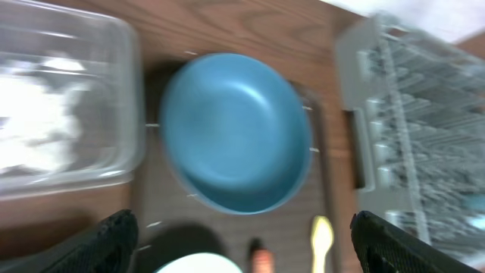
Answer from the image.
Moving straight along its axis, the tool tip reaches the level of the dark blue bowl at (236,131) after 249 mm.
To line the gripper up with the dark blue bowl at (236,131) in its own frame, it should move 11 mm to the left and 75 mm down.
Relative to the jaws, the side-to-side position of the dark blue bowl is 11 mm to the left.
